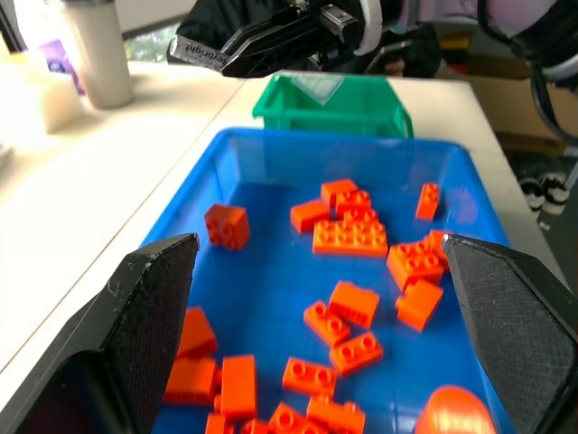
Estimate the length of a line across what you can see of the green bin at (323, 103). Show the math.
Actual size ≈ 16.6 cm
Opposite edges: (259, 99), (403, 108)
Apparent size = √((403 - 259)² + (108 - 99)²) = 144 px
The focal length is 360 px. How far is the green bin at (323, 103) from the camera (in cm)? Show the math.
Distance = focal length × actual size / apparent size = 360 × 16.6 / 144 = 41.5 cm
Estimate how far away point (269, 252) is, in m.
0.293
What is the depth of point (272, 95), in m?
0.412
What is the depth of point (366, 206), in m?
0.315
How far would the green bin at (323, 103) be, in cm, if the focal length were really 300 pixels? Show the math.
Distance = focal length × actual size / apparent size = 300 × 16.6 / 144 = 34.6 cm
